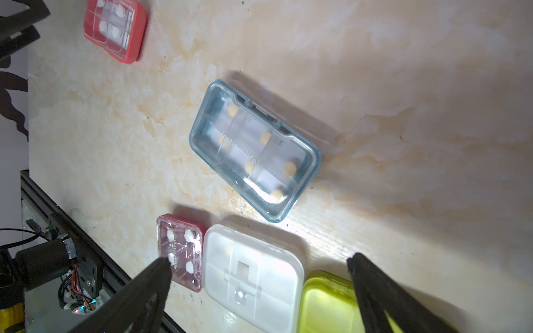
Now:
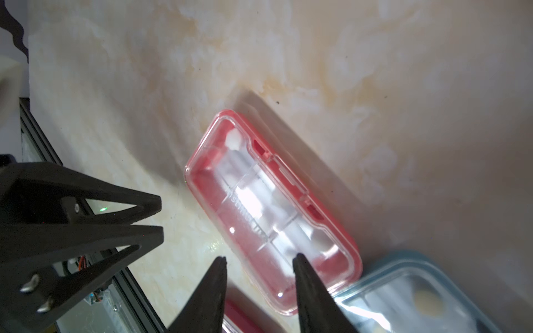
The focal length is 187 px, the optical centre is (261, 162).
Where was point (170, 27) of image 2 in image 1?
[115, 67]
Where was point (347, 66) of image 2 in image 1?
[188, 43]
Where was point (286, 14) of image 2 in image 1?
[162, 34]
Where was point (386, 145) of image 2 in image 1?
[212, 68]
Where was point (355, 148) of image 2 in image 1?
[203, 77]
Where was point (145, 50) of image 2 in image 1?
[105, 86]
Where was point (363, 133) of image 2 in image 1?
[203, 68]
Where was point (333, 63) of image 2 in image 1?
[184, 45]
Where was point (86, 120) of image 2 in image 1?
[74, 156]
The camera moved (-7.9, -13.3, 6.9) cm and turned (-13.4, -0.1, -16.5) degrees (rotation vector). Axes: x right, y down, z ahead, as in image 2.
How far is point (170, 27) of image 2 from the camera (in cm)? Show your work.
Match in image 1: (115, 67)
Lens distortion: small, but non-square pixels can throw off triangulation
Estimated depth ≈ 15.4 cm
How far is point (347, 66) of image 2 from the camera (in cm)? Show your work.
Match in image 1: (188, 43)
Lens distortion: small, but non-square pixels can throw off triangulation
Estimated depth ≈ 9.8 cm
